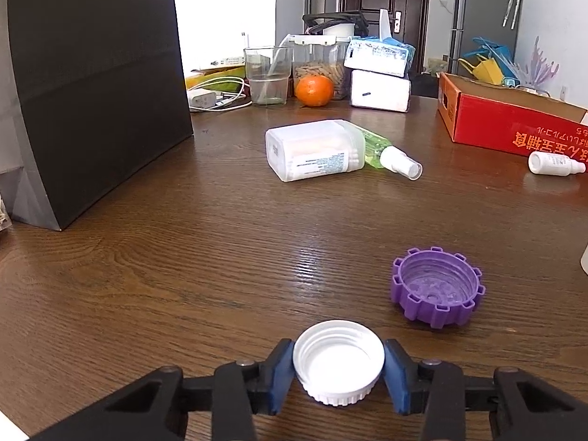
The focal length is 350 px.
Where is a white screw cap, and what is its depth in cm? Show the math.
Location: (339, 364)
Endpoints: (338, 319), (338, 406)
Span in pixels = 406 − 319 = 87 px
Physical span ≈ 3.9 cm
Depth = focal length × physical span ÷ span in pixels = 350 × 3.9 ÷ 87 = 15.7 cm
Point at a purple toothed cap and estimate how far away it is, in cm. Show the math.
Location: (437, 289)
Endpoints: (391, 274), (479, 301)
Span in pixels = √((479 − 391)² + (301 − 274)²) = 92 px
Physical span ≈ 5.1 cm
Depth = focal length × physical span ÷ span in pixels = 350 × 5.1 ÷ 92 = 19.4 cm
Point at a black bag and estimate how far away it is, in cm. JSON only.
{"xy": [83, 79], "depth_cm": 23.2}
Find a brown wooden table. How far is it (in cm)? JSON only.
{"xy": [200, 267], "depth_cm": 22.1}
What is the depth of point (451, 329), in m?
0.188
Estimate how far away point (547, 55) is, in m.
1.714
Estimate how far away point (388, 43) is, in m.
0.487
